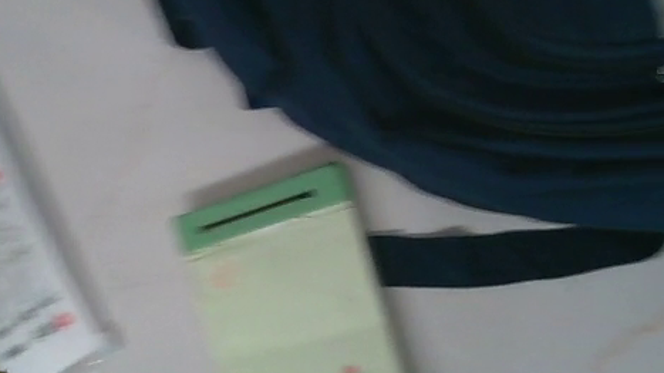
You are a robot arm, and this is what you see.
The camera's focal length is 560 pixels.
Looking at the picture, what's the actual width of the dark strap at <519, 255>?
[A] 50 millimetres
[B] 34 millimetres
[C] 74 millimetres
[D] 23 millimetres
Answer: D
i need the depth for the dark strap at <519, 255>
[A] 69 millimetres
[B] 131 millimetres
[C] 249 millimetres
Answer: C
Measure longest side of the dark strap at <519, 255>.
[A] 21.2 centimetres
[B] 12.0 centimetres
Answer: B
